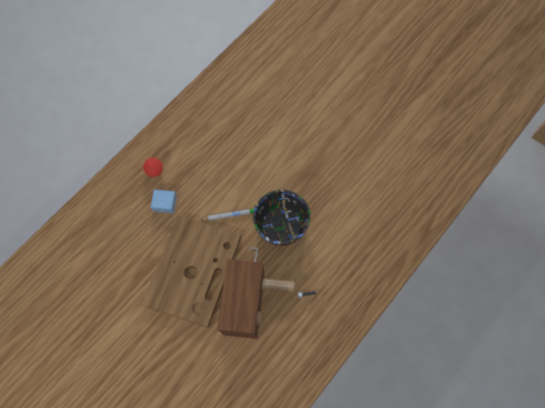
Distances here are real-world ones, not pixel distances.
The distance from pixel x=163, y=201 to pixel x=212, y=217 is 4.3 inches.
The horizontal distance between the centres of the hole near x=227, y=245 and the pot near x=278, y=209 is 4.9 inches.
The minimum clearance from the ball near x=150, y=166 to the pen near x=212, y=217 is 5.5 inches.
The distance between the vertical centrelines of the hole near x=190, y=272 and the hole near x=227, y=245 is 3.6 inches.
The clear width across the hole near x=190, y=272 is 1.1 inches.
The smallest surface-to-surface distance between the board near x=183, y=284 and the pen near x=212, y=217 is 0.4 inches.
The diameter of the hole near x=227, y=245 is 0.6 inches.
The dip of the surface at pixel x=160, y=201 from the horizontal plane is 0°.
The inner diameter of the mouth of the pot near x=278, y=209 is 4.3 inches.
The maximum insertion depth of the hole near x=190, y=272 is 0.6 inches.
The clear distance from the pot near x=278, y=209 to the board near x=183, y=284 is 1.5 inches.
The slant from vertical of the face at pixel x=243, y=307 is 90°.
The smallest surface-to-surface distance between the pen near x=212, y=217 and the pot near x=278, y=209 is 0.6 inches.
